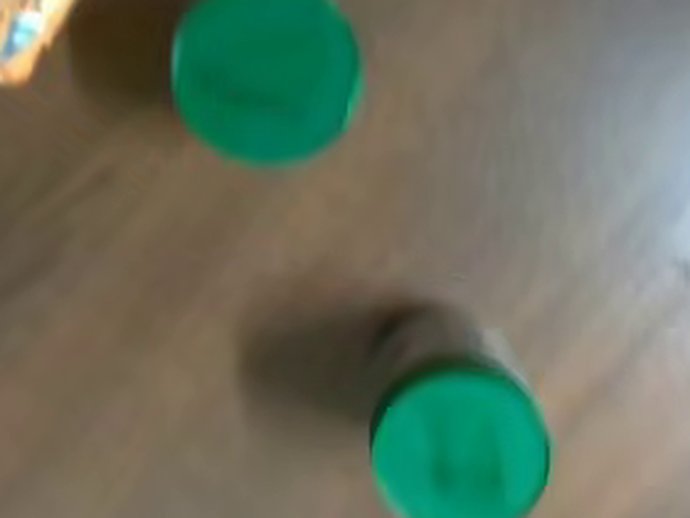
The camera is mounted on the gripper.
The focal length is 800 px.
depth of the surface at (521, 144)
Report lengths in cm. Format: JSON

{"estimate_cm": 35.7}

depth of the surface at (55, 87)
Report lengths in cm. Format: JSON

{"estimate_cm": 35.8}

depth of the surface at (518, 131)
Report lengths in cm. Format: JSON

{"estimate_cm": 35.6}

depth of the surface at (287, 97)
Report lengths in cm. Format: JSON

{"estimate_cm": 27.4}

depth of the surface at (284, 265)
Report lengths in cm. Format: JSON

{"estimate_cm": 37.1}

